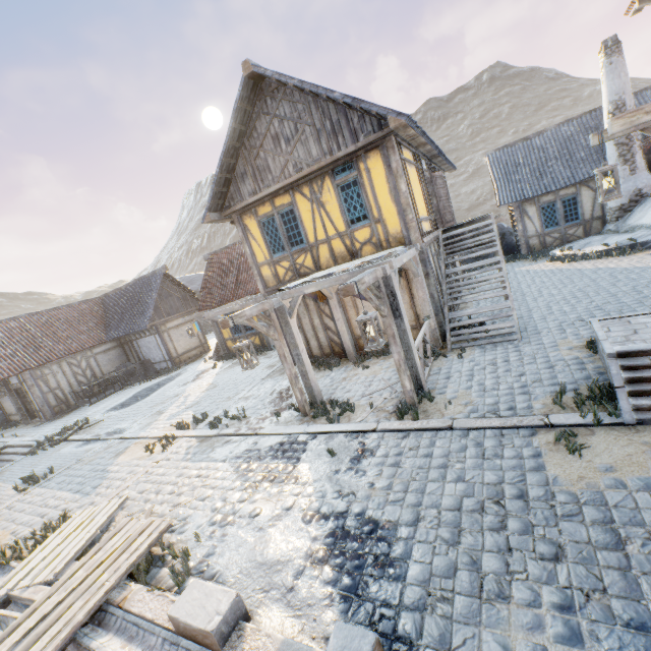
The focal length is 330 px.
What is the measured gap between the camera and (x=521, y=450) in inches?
185

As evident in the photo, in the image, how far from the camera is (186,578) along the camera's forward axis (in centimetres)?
447

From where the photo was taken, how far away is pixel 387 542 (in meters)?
3.99

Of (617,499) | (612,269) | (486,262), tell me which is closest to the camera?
(617,499)

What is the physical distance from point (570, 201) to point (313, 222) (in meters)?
14.2

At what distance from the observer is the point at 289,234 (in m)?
10.7

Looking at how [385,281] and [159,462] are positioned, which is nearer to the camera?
[385,281]

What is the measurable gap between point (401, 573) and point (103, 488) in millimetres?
7632

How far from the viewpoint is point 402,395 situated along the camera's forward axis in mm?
7410

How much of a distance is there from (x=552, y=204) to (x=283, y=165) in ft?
47.5

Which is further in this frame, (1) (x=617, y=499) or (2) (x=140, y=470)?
(2) (x=140, y=470)

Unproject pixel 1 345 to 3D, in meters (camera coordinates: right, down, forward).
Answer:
(-17.59, 1.08, 17.67)

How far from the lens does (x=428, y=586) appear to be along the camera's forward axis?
11.0ft

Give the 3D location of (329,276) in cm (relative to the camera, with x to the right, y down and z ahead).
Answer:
(8, -116, 765)

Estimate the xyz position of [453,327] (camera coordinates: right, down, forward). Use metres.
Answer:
(3.65, 0.04, 9.31)

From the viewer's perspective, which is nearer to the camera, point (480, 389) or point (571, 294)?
point (480, 389)

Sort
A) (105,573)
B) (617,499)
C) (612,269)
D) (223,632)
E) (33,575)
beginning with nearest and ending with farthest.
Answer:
(223,632)
(617,499)
(105,573)
(33,575)
(612,269)

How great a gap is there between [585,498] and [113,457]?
11087 millimetres

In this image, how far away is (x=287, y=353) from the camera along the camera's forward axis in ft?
25.4

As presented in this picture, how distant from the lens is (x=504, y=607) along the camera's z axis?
9.75 ft

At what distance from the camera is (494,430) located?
5289 millimetres

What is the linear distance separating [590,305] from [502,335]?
8.16 feet

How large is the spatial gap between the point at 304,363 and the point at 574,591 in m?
6.11
